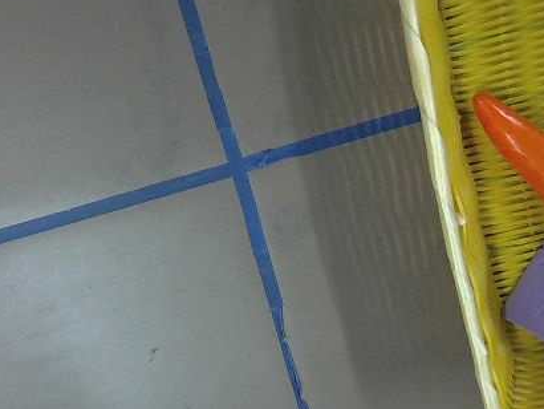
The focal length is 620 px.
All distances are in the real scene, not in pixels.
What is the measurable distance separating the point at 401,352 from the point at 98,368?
0.213 metres

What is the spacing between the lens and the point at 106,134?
1.296 ft

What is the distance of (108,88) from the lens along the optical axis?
0.389m

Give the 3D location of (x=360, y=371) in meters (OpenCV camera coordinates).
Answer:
(0.062, 0.117, 0.437)

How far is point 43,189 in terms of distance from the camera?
40.1 cm

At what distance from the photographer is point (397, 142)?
405 millimetres

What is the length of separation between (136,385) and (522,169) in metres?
0.295

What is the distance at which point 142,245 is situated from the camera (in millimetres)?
411

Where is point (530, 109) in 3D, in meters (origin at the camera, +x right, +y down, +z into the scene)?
(0.161, -0.059, 0.399)

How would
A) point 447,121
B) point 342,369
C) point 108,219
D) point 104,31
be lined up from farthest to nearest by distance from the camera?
point 342,369, point 108,219, point 104,31, point 447,121

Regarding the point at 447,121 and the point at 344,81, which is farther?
the point at 344,81

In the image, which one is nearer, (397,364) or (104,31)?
(104,31)

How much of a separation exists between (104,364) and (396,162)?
0.245 meters

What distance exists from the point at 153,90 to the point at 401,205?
0.178 m

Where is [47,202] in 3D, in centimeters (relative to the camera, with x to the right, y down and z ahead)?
(-15.0, -0.1, 40.3)

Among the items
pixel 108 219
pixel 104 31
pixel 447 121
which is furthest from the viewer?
pixel 108 219

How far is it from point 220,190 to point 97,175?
0.082 m

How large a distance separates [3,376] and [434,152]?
330 millimetres

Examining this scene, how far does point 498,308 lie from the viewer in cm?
39.9

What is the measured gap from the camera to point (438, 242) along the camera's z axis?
420 millimetres

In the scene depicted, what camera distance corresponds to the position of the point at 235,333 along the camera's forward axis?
1.403 ft

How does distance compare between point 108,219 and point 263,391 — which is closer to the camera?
point 108,219

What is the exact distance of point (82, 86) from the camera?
388 millimetres
